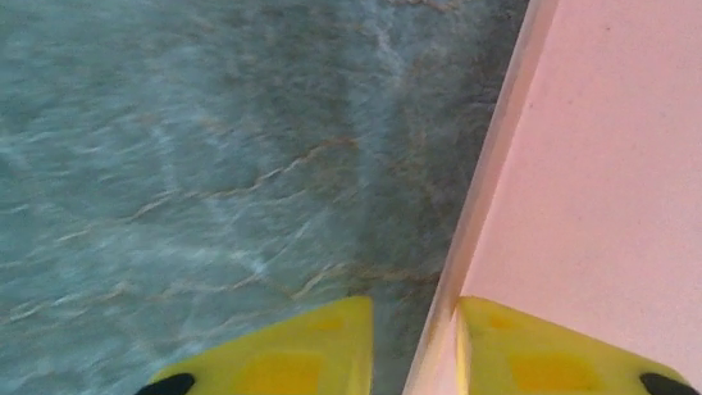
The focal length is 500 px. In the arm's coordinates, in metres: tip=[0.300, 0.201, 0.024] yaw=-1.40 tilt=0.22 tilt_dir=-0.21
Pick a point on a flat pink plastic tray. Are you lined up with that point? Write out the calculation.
Flat pink plastic tray: at (641, 150)
Spot straight below the gripper: (413, 292)
Gap right in the picture ~ 0.044 m
Gap up in the picture ~ 0.030 m
Picture right, in the arm's axes = (cos(yaw), sin(yaw)) = (cos(-1.40), sin(-1.40)) = (0.170, -0.985)
Picture up, in the arm's axes = (-sin(yaw), cos(yaw)) = (0.985, 0.170)
Move = gap right * picture right + gap up * picture up = 0.044 * (0.170, -0.985) + 0.030 * (0.985, 0.170) = (0.037, -0.038) m
Goal = tip + move = (0.300, 0.201) + (0.037, -0.038) = (0.337, 0.163) m
Length of the move = sqrt(0.037**2 + (-0.038)**2) = 0.053 m
Lined up (within 0.02 m)? 0.053 >= 0.02, so no
